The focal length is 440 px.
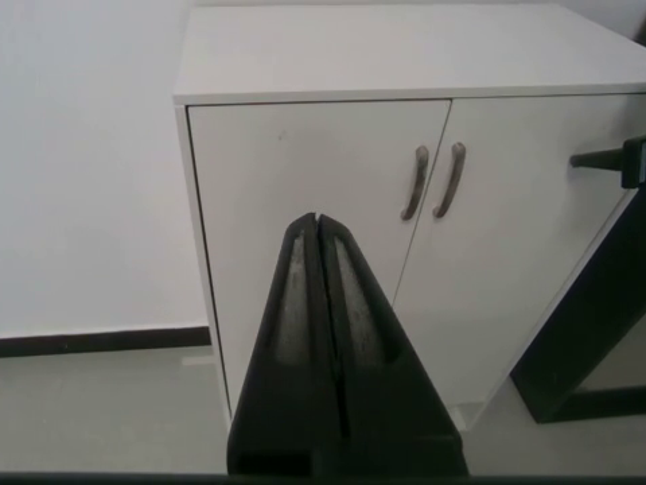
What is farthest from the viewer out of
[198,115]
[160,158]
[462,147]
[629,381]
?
[629,381]

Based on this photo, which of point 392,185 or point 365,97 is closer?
point 365,97

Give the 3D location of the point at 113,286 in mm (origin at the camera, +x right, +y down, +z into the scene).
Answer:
(-391, 81, 784)

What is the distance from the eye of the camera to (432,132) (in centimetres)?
39.1

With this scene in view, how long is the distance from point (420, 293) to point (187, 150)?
12.94 inches

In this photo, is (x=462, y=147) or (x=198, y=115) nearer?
(x=198, y=115)

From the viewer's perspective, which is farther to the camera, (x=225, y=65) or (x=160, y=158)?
(x=160, y=158)

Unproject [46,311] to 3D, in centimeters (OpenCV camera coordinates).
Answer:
(-53.7, 13.4, 80.2)

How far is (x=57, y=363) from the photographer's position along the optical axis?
0.871m

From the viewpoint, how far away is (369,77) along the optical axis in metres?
0.366

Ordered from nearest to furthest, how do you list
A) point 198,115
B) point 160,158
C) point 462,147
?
point 198,115 → point 462,147 → point 160,158

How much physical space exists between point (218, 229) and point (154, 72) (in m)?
0.273

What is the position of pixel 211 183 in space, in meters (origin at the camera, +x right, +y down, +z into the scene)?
(-0.097, -0.050, 0.372)

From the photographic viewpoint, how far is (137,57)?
53.4 cm

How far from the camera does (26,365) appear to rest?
0.861 meters

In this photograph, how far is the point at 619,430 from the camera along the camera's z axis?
36.06 inches

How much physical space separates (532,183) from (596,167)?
5.5 centimetres

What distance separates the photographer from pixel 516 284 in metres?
0.566

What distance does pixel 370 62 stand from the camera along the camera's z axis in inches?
15.42

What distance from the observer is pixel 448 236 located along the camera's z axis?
486 millimetres

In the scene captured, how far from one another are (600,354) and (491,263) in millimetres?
321

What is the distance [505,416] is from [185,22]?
89.0 cm

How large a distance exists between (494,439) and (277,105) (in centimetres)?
80.2
